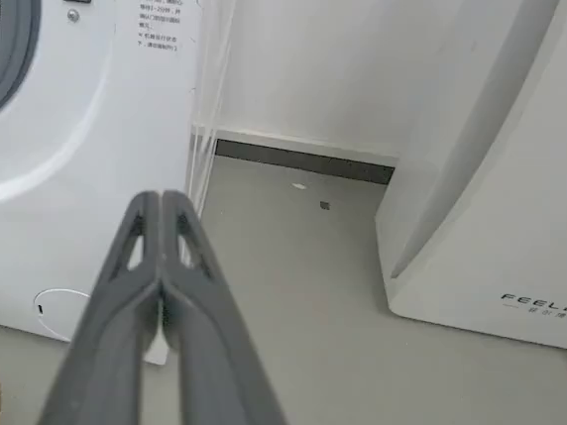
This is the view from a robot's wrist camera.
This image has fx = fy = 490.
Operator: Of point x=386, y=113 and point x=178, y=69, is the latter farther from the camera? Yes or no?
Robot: no
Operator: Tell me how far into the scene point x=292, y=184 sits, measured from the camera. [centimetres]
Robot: 100.0
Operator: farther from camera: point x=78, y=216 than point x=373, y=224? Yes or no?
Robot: no
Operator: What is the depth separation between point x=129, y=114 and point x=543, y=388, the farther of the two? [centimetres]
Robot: 38.1
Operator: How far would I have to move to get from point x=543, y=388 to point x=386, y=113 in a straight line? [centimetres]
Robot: 47.6
